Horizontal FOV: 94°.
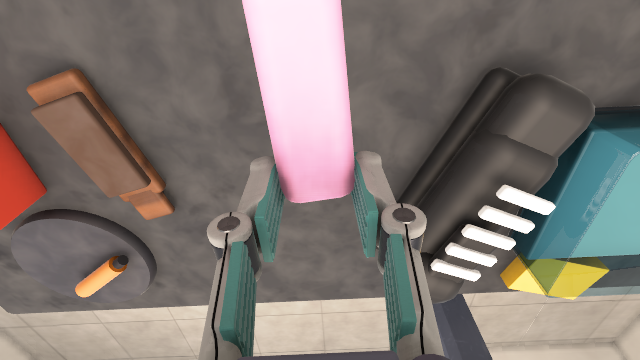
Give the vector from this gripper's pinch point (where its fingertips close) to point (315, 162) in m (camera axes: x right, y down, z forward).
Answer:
(-0.001, -0.013, -0.011)

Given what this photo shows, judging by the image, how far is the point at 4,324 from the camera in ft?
6.013

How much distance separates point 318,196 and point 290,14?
72mm

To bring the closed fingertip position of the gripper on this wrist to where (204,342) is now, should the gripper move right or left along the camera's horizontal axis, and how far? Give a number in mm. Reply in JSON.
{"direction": "left", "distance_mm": 29}

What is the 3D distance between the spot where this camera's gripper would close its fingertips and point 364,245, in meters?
0.033

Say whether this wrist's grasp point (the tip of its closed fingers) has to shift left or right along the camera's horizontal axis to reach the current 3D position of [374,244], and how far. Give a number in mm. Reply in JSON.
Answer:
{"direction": "right", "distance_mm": 22}

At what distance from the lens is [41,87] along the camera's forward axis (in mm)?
305

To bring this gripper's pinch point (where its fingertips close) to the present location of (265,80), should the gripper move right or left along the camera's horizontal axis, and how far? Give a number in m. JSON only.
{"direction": "left", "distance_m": 0.019}

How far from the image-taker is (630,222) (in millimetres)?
390

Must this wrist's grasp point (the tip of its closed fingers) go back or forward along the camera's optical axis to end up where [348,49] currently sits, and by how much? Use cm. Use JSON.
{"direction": "forward", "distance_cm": 17.0}

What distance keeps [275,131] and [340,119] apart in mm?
26

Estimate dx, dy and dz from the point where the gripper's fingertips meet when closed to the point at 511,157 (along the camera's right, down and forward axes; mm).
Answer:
(182, -27, 147)

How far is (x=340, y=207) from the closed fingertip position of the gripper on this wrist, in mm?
291

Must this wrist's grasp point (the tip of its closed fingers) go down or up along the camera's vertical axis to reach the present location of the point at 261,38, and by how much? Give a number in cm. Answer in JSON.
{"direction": "up", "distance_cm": 5.6}

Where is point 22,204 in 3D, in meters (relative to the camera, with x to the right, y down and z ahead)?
(-0.359, 0.030, 0.361)

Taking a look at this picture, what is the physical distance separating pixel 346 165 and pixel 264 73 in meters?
0.049

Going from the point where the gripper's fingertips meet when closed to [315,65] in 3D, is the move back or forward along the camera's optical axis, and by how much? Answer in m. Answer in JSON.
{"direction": "back", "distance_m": 0.027}

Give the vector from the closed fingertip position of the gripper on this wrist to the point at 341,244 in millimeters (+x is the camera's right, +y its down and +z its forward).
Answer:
(35, 95, 330)

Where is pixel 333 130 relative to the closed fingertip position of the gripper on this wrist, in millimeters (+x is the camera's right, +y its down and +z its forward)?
(7, -26, -16)

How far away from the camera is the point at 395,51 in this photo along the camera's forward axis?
1.011 ft
